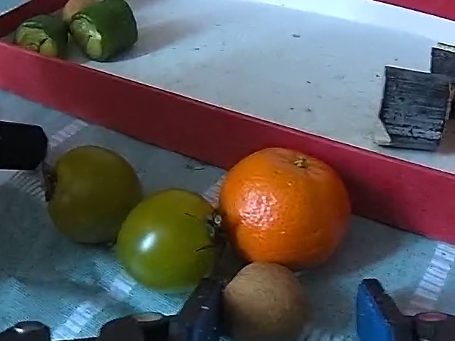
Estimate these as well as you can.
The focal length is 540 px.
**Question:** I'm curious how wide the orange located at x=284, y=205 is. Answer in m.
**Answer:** The width across the orange located at x=284, y=205 works out to 0.042m.

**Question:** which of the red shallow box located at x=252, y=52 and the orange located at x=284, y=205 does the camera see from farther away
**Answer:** Between the red shallow box located at x=252, y=52 and the orange located at x=284, y=205, the one lying at greater depth is the red shallow box.

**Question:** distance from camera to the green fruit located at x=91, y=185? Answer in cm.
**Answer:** From where the picture was taken, the green fruit located at x=91, y=185 is about 17.3cm away.

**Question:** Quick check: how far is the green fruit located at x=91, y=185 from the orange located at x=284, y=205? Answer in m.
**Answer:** The distance from the green fruit located at x=91, y=185 to the orange located at x=284, y=205 is 0.066m.

